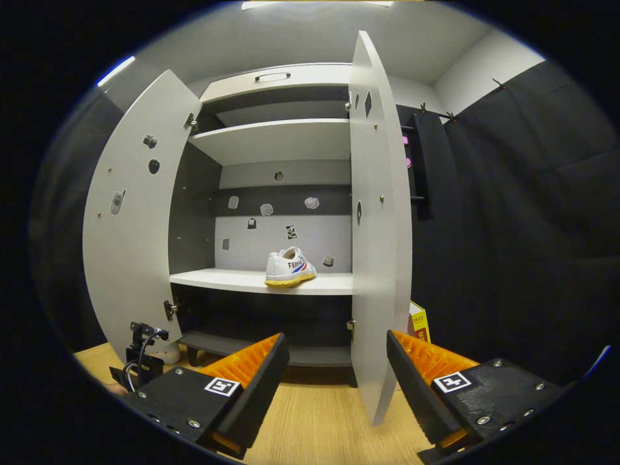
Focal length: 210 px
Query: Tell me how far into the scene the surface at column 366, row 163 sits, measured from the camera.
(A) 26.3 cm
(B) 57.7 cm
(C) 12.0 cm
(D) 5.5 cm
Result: (A)
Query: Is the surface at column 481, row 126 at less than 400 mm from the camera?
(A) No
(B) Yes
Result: (A)
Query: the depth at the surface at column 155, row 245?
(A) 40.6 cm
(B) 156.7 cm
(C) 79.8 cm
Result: (A)
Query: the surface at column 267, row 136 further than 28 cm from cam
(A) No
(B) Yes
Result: (B)
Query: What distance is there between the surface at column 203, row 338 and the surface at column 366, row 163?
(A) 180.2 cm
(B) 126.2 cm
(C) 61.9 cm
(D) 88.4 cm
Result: (C)
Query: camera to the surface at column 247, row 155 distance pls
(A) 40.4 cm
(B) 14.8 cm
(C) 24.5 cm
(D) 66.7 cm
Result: (D)
